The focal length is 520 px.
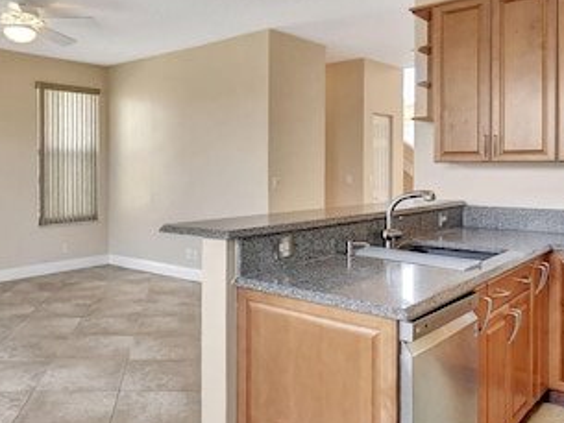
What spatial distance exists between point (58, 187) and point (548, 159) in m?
5.27

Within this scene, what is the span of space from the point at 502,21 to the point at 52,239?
5315 mm

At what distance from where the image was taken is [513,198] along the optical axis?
3.92 m

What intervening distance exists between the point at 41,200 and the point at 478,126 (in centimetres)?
492

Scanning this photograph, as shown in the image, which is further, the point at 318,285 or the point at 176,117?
the point at 176,117

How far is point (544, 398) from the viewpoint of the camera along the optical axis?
3.38m

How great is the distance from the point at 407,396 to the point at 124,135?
19.3 feet

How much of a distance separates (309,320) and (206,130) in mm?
4454

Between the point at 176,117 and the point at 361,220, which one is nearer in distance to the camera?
the point at 361,220

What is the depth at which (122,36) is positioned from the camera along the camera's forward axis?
5279mm

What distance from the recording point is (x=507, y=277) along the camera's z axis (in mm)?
2573

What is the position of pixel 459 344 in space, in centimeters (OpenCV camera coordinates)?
(58, 45, 197)

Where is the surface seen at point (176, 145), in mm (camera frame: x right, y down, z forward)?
(-1322, -824, 6223)

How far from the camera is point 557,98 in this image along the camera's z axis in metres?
3.56

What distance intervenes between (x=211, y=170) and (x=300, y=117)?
118cm

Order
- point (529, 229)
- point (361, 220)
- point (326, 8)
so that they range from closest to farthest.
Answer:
point (361, 220) → point (529, 229) → point (326, 8)

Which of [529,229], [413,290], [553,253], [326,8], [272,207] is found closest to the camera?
[413,290]

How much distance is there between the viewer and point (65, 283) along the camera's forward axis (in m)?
5.76

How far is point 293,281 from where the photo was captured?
76.7 inches

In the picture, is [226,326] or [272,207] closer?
[226,326]

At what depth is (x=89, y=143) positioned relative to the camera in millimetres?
6721

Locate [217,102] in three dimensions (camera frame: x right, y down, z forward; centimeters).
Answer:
(-77, -126, 586)

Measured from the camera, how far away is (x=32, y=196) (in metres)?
6.01
